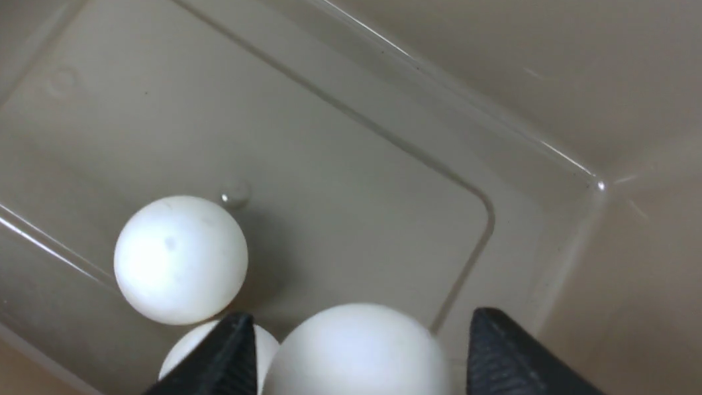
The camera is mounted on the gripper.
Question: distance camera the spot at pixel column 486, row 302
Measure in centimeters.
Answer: about 21.9 cm

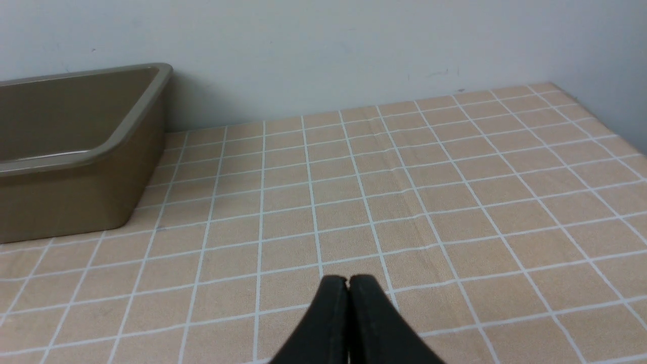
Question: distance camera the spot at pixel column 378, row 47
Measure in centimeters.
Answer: about 54.6 cm

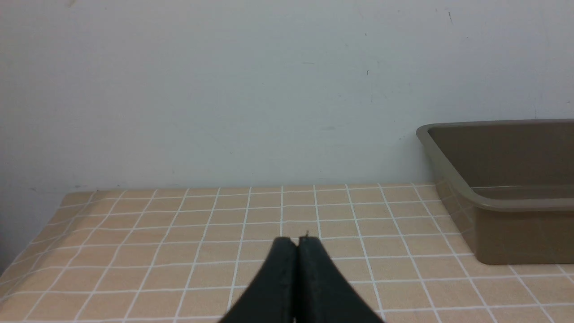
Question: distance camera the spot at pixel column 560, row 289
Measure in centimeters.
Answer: about 38.9 cm

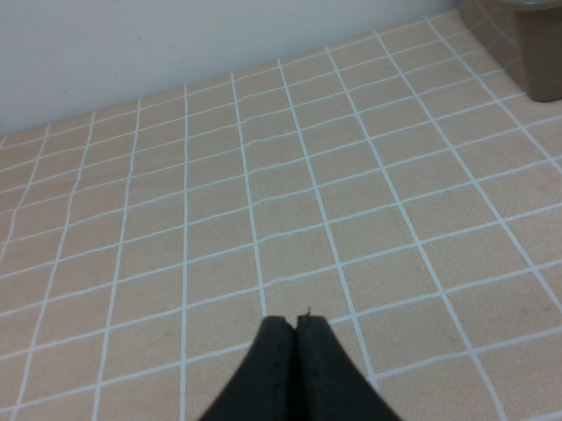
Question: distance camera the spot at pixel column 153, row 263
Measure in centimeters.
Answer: about 37.7 cm

